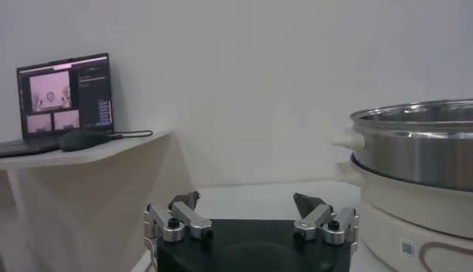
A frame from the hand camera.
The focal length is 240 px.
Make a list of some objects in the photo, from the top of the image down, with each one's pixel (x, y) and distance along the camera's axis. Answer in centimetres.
black laptop: [56, 98]; 79.6 cm
black computer mouse: [76, 140]; 52.1 cm
white electric steamer pot: [412, 164]; 29.4 cm

